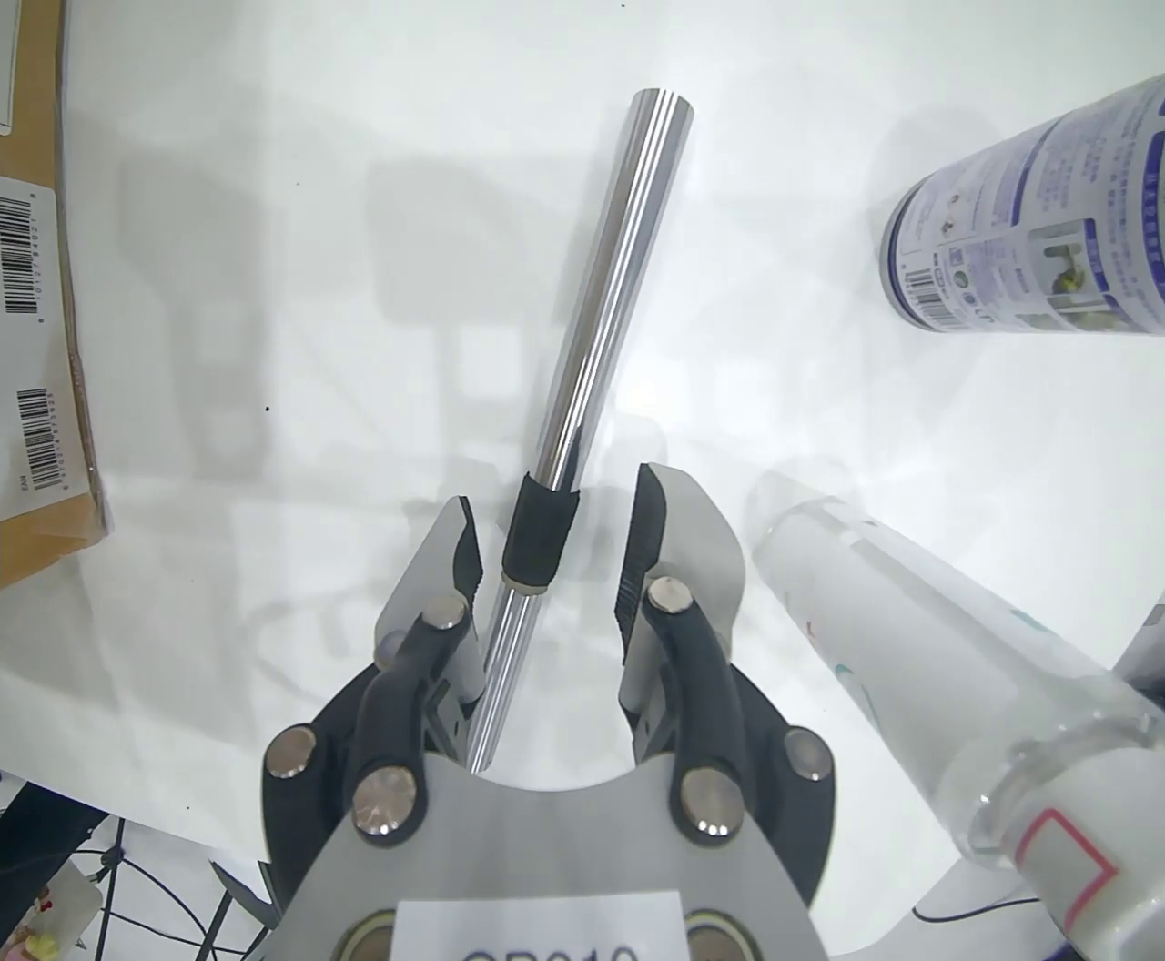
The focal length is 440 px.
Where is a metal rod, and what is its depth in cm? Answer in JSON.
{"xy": [613, 293], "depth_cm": 12.3}
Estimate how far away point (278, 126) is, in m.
0.117
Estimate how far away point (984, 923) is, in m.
1.096
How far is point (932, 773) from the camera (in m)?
0.072
